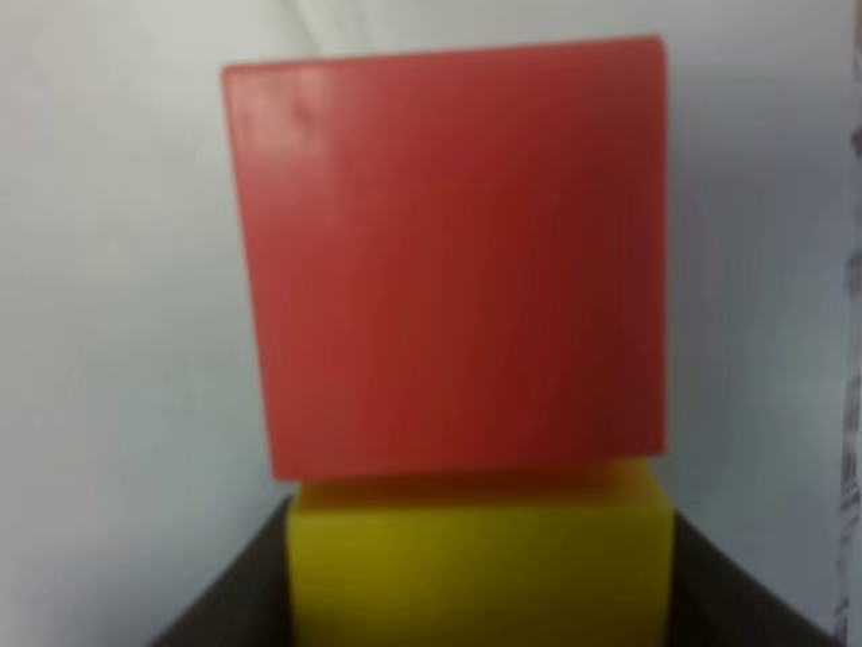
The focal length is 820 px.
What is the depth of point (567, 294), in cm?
7.9
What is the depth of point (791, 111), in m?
0.11
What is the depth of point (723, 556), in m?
0.10
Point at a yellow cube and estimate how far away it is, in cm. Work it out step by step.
Location: (478, 560)
Endpoints: (287, 552), (671, 552)
Apparent size = 671 - 287 = 384 px
True size ~ 4.3 cm
Distance from the camera = focal length * true size / apparent size = 820 * 4.3 / 384 = 9.2 cm
